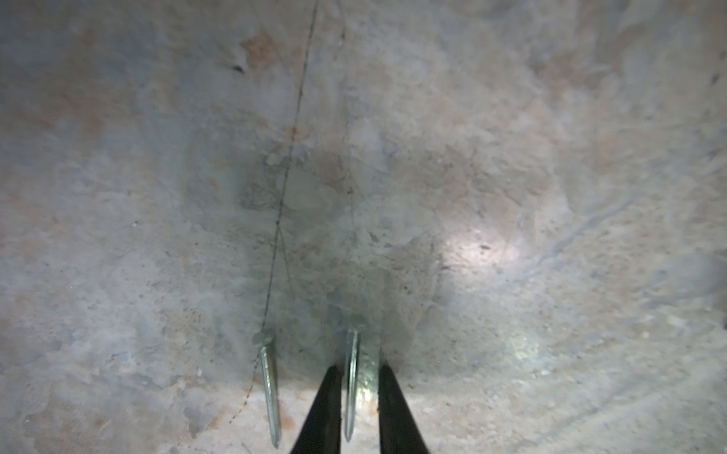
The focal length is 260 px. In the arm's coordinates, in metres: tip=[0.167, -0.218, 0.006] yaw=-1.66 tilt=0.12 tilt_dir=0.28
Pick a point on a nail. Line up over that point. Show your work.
Nail: pixel (351, 385)
Spot straight below the gripper: (358, 376)
Offset right in the picture ≈ -0.004 m
Offset up in the picture ≈ -0.004 m
Picture right, in the arm's axes = (cos(yaw), sin(yaw)) = (cos(-1.66), sin(-1.66)) = (-0.089, -0.996)
Picture up, in the arm's axes = (-sin(yaw), cos(yaw)) = (0.996, -0.089)
Move = offset right × picture right + offset up × picture up = -0.004 × (-0.089, -0.996) + (-0.004) × (0.996, -0.089) = (-0.004, 0.004) m
Target = tip + move = (0.167, -0.218) + (-0.004, 0.004) = (0.163, -0.214) m
Length of the move = √((-0.004)² + 0.004²) = 0.006 m
Lined up before the move (within 0.02 m)? 0.006 < 0.02, so yes
